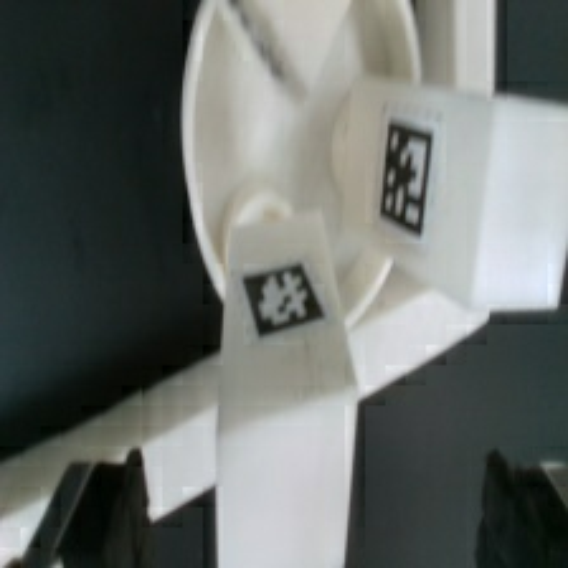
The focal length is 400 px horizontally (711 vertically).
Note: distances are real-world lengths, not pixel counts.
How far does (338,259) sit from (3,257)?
0.476ft

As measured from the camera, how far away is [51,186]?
165 mm

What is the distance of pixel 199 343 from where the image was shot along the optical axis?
0.194m

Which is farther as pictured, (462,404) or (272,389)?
(462,404)

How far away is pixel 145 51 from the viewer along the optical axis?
16.8cm

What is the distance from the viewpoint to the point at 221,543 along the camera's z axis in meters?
0.097

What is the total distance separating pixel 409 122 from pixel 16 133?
151mm

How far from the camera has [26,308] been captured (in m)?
0.170

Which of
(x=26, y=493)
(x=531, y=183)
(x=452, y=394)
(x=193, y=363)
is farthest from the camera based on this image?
(x=452, y=394)

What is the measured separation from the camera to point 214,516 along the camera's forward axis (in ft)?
0.692

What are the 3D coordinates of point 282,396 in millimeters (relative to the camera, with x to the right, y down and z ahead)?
(-1, 16, 95)

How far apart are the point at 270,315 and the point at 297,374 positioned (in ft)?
0.058

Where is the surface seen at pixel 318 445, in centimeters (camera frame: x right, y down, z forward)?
(0.7, 2.3, 9.7)

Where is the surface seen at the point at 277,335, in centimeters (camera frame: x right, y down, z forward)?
(-0.3, 0.9, 10.8)

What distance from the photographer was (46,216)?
0.546ft

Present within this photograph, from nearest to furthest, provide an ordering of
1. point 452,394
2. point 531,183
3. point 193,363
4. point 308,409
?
point 308,409 < point 531,183 < point 193,363 < point 452,394

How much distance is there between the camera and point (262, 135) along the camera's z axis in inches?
7.11

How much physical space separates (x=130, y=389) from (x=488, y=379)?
0.687 feet

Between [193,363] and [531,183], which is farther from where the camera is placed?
[193,363]

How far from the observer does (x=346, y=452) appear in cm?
10.1

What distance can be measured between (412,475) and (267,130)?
5.94 inches
